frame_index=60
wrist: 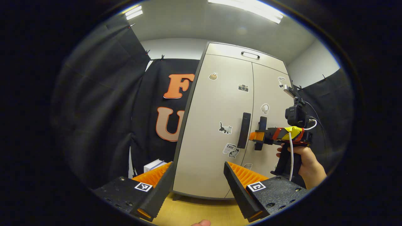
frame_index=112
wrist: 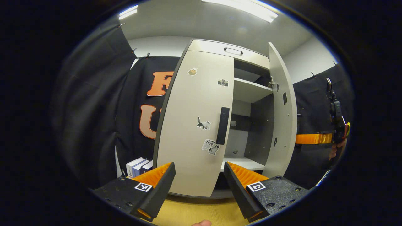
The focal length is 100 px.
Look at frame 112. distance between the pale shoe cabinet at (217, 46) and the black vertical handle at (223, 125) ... 19.6 in.
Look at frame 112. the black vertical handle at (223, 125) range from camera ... 13.1 in.
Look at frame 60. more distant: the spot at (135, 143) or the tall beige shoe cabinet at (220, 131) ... The spot at (135, 143).
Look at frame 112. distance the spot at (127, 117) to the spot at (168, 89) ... 26.1 in.
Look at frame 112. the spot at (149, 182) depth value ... 3.0 in.
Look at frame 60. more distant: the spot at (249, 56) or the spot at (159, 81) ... The spot at (159, 81).
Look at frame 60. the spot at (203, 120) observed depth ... 14.8 in.
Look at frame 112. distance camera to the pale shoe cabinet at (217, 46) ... 17.7 in.
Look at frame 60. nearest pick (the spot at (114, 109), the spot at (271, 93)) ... The spot at (271, 93).
